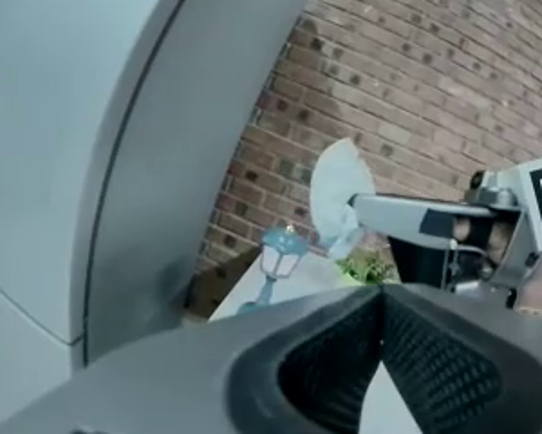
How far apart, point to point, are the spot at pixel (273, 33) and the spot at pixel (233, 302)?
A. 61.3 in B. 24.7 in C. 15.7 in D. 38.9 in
B.
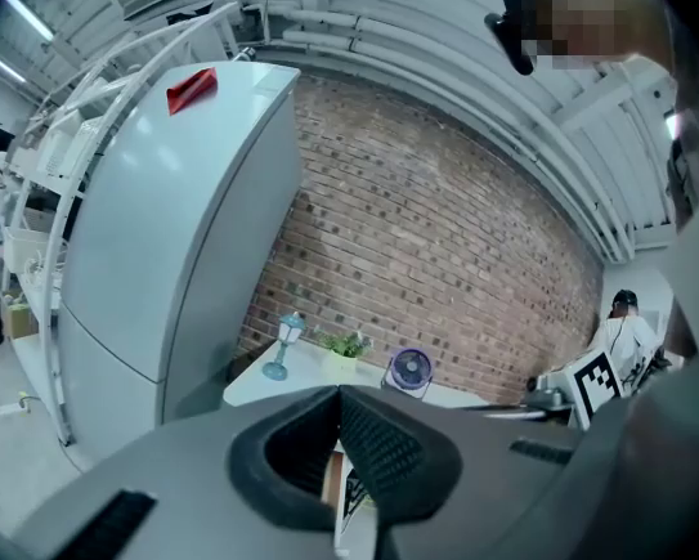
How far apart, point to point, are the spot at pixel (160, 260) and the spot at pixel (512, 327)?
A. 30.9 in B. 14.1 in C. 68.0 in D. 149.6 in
C.
